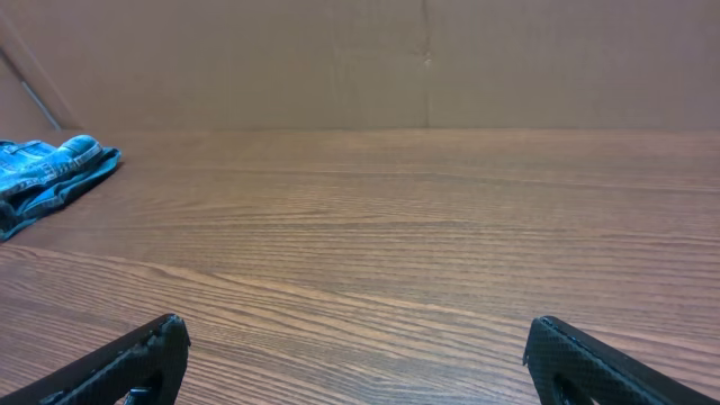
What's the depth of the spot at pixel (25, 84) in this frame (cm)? 83.2cm.
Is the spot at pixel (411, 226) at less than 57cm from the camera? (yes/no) Yes.
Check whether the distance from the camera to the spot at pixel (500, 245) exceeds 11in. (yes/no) Yes.
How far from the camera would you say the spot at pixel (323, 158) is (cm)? 57.1cm.
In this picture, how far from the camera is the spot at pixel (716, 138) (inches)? 18.6in.
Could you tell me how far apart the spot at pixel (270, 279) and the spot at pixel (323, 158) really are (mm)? 258mm.
